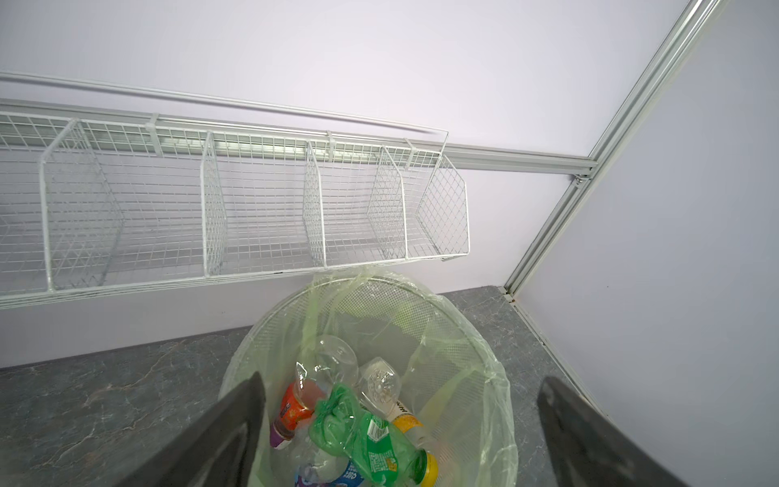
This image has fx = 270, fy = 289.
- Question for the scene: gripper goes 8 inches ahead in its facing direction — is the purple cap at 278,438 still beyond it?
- nope
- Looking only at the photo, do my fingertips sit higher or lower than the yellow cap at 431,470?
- higher
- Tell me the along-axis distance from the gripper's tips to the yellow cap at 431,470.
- 0.10 metres
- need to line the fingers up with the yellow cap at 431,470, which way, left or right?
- right
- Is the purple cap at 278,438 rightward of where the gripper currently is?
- nope
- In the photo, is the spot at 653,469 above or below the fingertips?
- below
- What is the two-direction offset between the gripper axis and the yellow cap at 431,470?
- 0.04 metres to the right and 0.27 metres down
